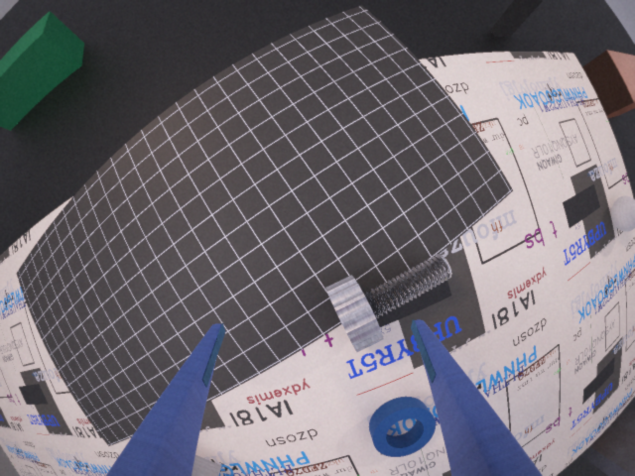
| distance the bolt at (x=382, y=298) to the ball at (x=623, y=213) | 313 mm |
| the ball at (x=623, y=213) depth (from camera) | 182 mm |
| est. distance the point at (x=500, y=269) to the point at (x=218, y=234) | 234 mm |
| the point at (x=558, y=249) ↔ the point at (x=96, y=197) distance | 446 mm |
